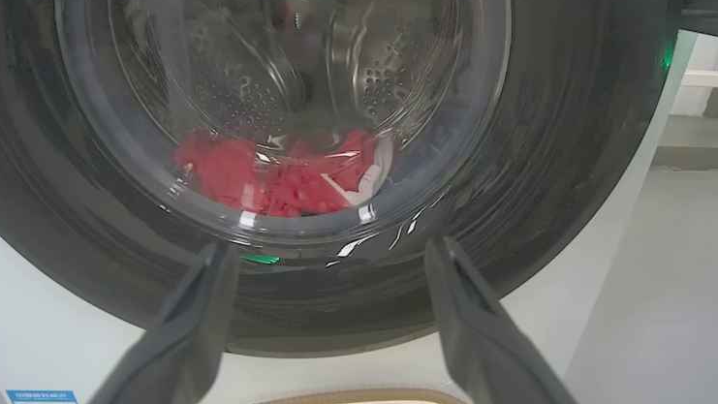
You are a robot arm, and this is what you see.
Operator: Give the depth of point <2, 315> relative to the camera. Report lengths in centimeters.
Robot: 40.8 centimeters
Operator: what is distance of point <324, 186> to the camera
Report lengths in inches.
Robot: 16.7 inches
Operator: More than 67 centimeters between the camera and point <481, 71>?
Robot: no
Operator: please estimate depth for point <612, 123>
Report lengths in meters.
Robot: 0.324 meters
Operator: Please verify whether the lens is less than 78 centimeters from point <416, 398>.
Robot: yes
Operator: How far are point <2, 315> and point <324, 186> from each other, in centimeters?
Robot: 31.2 centimeters
